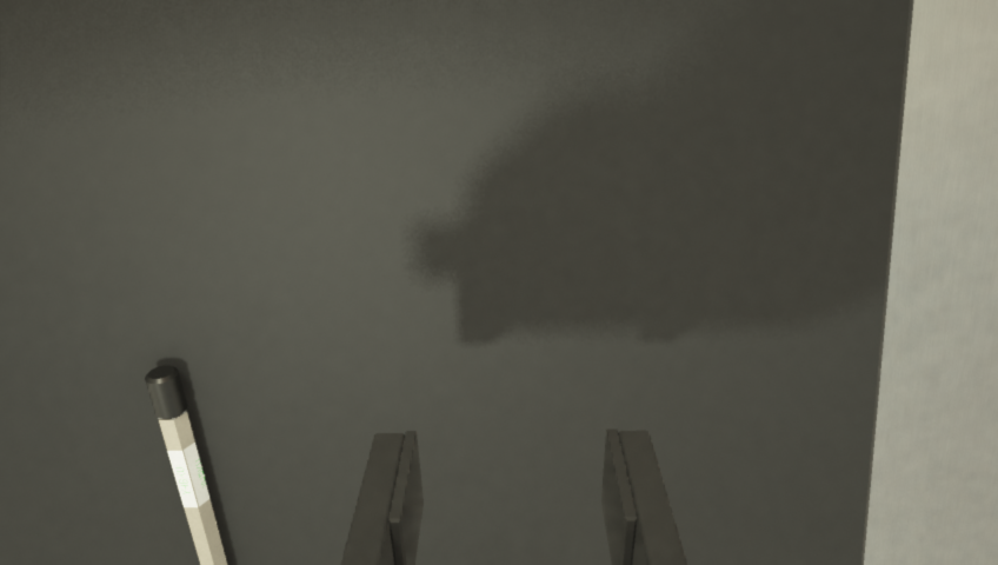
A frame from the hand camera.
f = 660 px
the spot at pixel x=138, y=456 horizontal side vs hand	left
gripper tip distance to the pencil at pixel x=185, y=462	11.4 centimeters
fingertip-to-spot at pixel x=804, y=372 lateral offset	8.8 centimeters right
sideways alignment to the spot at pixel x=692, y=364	5.4 centimeters right
